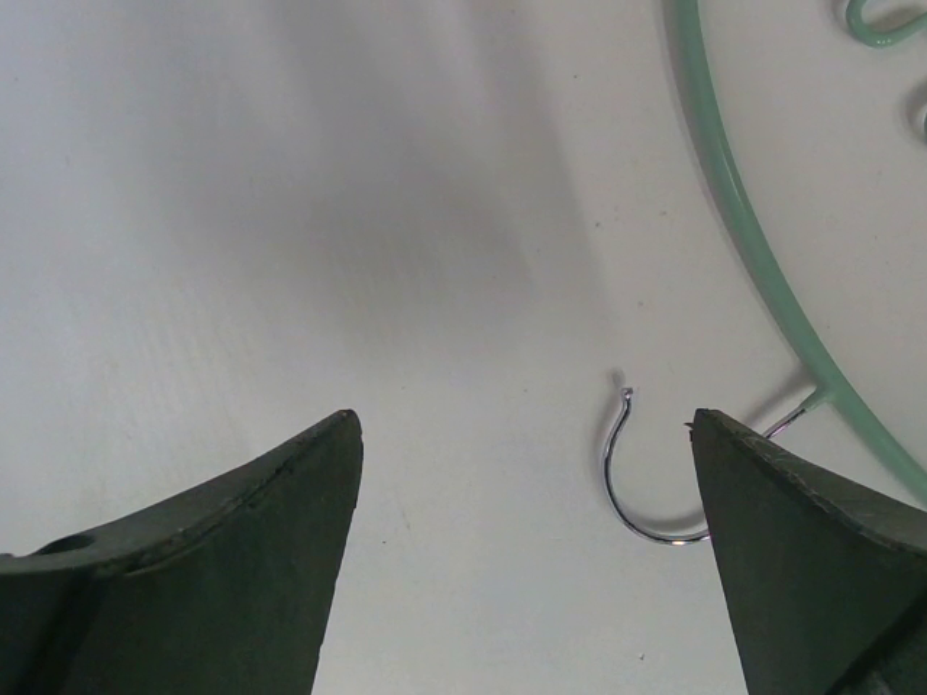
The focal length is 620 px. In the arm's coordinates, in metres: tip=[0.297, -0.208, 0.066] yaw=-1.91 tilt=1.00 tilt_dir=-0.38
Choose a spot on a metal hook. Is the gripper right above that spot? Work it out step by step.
Metal hook: at (784, 423)
Going straight down, the gripper lands at: (518, 425)
Offset right in the picture: about 0.090 m
Offset up in the picture: about 0.000 m
Picture right, in the arm's axes = (cos(yaw), sin(yaw)) = (cos(-1.91), sin(-1.91)) = (-0.333, -0.943)
Picture up, in the arm's axes = (-sin(yaw), cos(yaw)) = (0.943, -0.333)
Move = offset right * picture right + offset up * picture up = 0.090 * (-0.333, -0.943) + 0.000 * (0.943, -0.333) = (-0.030, -0.085) m
New position = tip + move = (0.297, -0.208) + (-0.030, -0.085) = (0.267, -0.293) m
Distance to move = sqrt((-0.030)^2 + (-0.085)^2) = 0.090 m
Lined up (within 0.02 m)? 0.090 >= 0.02, so no
